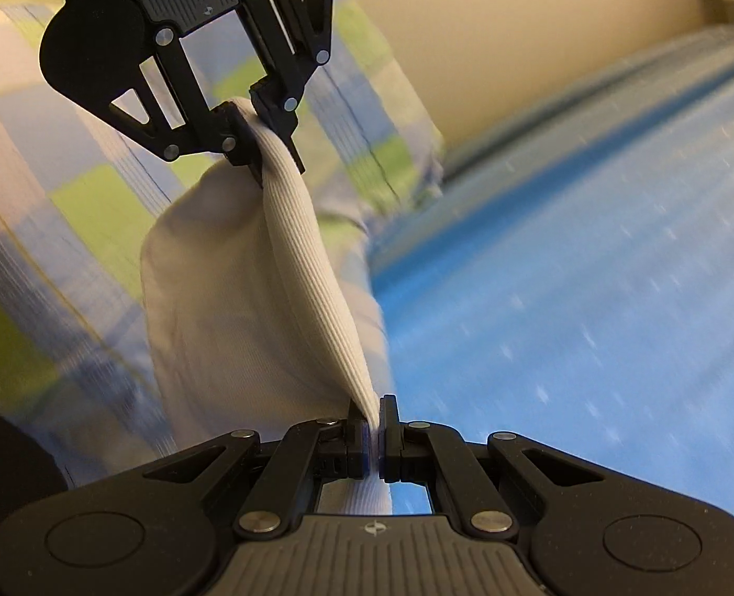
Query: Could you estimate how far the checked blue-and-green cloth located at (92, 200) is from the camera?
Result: 37 cm.
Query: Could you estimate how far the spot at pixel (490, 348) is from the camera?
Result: 61 cm.
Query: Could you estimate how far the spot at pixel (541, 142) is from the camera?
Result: 84 cm.
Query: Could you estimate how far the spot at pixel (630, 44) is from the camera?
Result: 88 cm.
